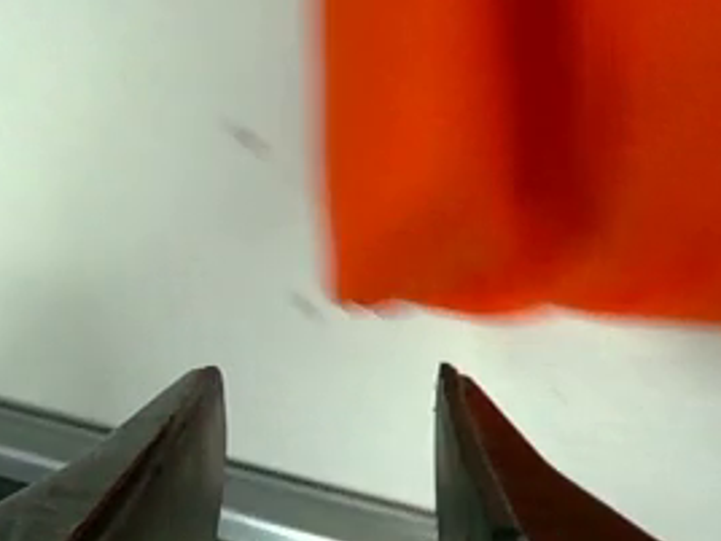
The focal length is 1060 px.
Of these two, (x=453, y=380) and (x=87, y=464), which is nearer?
(x=87, y=464)

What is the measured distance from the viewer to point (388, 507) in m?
0.252

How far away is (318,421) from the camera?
0.253 meters

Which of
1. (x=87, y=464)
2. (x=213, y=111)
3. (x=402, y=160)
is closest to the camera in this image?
(x=87, y=464)

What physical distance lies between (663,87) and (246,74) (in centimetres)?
9.3

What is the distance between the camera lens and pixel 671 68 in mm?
188

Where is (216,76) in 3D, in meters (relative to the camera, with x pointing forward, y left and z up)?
(0.240, 0.033, 0.044)

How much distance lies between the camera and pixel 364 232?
0.212 meters

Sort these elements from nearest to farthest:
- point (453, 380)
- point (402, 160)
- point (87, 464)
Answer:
1. point (87, 464)
2. point (453, 380)
3. point (402, 160)

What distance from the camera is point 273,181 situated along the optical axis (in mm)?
240

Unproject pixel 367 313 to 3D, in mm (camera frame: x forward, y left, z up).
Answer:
(238, -2, -10)

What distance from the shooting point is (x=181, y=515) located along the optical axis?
11.9cm

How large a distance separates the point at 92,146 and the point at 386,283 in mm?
93

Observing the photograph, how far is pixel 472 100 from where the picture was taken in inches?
7.55

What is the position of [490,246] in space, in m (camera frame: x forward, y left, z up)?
(0.200, -0.025, 0.005)

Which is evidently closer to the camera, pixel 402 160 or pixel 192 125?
pixel 402 160

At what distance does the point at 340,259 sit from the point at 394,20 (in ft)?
0.166

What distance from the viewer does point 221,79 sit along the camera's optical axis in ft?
0.785

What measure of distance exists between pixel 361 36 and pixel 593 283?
65mm

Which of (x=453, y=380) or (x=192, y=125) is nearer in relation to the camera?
(x=453, y=380)

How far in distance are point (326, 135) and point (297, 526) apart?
0.104 m

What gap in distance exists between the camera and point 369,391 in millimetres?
244

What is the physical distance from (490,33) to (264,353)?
10.2 cm
